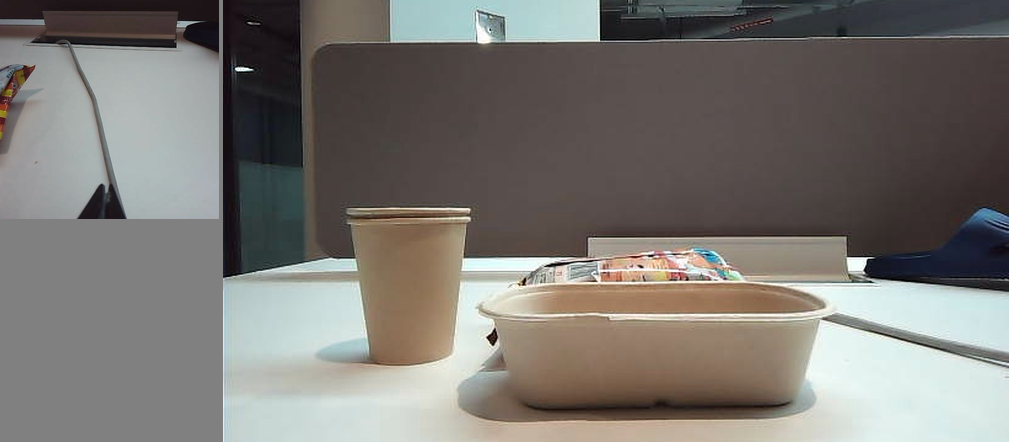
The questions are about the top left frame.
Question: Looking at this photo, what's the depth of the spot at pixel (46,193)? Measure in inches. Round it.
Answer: I'd estimate 9 in.

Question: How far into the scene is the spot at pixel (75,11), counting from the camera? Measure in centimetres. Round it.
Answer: The camera is 57 cm from the spot at pixel (75,11).

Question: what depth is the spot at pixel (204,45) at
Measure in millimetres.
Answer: Looks like 475 mm.

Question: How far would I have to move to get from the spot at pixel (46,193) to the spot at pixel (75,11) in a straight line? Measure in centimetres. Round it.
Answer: I'd say 50 cm.

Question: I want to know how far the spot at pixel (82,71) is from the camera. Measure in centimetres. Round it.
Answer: 41 cm or so.

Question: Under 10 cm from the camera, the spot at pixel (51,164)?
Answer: No.

